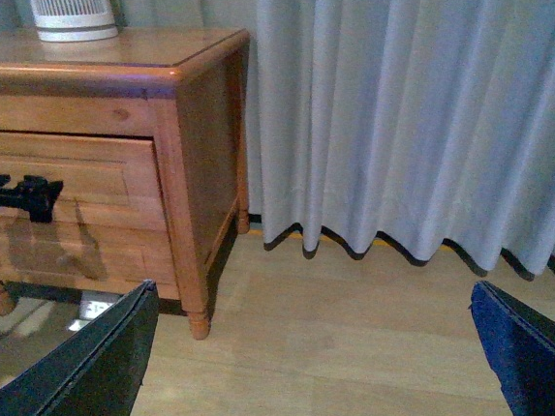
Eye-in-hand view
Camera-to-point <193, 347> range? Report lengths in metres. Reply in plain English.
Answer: The z-distance from the camera to point <193, 347> is 0.728 metres.
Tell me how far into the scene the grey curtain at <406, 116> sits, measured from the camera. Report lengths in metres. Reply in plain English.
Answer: The grey curtain at <406, 116> is at a depth of 0.781 metres.
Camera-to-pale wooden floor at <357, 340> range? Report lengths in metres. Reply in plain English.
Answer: The photo places the pale wooden floor at <357, 340> at a depth of 0.744 metres.
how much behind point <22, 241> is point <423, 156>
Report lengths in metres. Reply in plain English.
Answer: The distance from the camera to point <423, 156> exceeds that to point <22, 241> by 0.166 metres.
